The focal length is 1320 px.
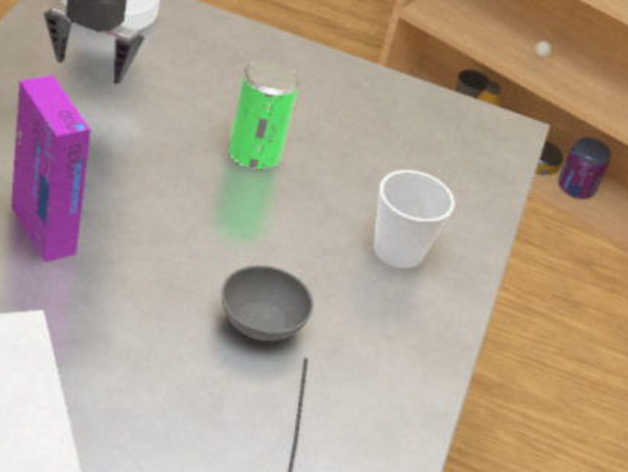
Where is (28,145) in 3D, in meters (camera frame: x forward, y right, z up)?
(1.385, -0.300, 0.095)

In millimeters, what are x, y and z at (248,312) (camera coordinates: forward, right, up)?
(1429, -71, -83)

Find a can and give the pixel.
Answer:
[262, 113]

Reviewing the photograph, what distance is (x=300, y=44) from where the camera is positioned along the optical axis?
1.83 meters

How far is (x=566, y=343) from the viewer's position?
8.219 feet

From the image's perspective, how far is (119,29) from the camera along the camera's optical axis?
1.41 metres

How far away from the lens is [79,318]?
1.38 meters

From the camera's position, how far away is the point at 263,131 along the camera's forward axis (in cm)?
157.2

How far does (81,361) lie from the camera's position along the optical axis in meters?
1.33

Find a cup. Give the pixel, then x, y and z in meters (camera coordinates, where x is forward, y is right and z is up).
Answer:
[403,232], at (1.491, 0.101, 0.004)

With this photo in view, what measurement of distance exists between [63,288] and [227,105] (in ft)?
1.32

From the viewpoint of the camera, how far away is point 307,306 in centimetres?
141.8

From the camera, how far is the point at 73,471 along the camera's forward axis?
1164 millimetres
